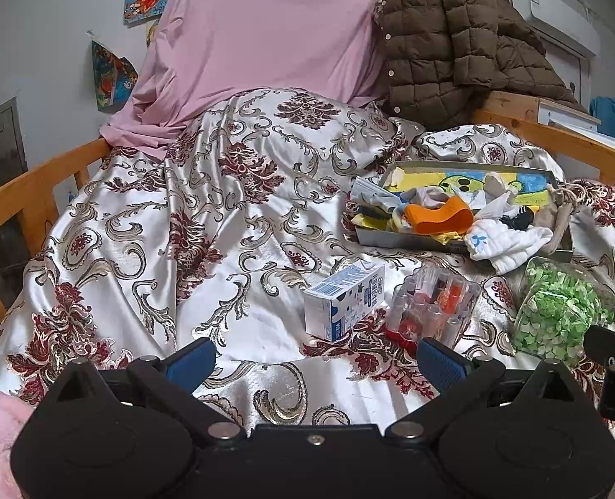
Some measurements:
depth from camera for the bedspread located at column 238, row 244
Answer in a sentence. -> Relative to the camera, the bedspread located at column 238, row 244 sits at a depth of 460 millimeters.
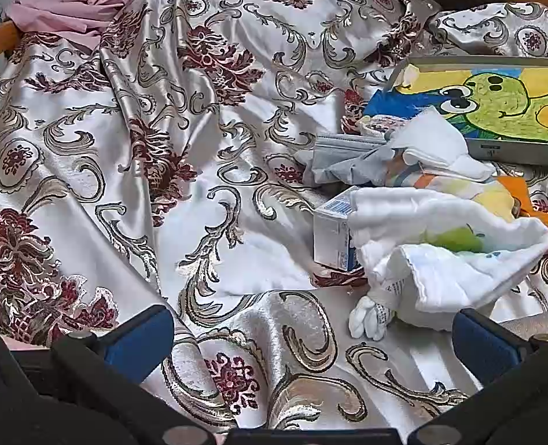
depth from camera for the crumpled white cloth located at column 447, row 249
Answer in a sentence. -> Relative to the camera, the crumpled white cloth located at column 447, row 249 sits at a depth of 252 millimeters.
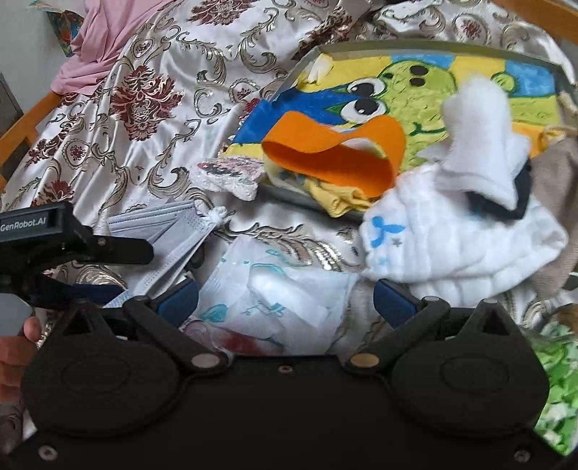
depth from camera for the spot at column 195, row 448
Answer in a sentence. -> Relative to the camera, the spot at column 195, row 448 sits at a depth of 33 millimeters.
